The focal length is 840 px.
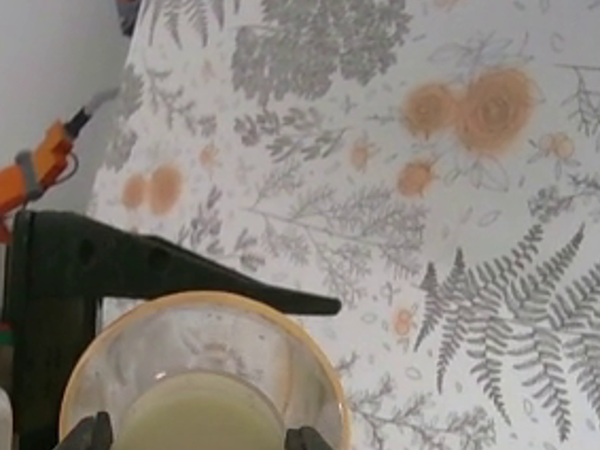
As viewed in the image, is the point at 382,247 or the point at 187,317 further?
the point at 382,247

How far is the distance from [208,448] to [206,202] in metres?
0.494

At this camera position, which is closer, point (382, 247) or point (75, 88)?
point (382, 247)

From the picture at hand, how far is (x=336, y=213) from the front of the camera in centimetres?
52.5

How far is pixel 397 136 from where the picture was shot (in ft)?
1.647

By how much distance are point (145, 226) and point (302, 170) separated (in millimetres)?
173

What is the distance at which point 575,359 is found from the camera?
404 mm

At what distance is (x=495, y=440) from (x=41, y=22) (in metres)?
0.530

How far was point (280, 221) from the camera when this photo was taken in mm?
558

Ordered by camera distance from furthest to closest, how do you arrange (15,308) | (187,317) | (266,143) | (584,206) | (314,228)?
(266,143) → (314,228) → (584,206) → (15,308) → (187,317)

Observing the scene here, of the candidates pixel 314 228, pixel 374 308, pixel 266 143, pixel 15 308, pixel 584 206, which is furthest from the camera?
pixel 266 143

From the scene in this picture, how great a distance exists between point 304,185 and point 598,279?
0.672ft

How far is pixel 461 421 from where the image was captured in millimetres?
439

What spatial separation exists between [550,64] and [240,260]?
238 millimetres

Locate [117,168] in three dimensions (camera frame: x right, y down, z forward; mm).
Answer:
(-155, -47, 707)

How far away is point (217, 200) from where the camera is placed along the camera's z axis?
606 mm

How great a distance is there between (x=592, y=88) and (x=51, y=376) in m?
0.306

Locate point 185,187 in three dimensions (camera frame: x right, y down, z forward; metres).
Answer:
(-0.088, -0.027, 0.635)

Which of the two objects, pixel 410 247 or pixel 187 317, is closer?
pixel 187 317

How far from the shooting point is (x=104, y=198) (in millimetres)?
714

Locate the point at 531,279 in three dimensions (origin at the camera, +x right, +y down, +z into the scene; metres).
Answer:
(0.114, 0.028, 0.428)

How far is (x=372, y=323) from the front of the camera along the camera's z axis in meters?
0.491

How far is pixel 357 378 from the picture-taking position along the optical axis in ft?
1.614
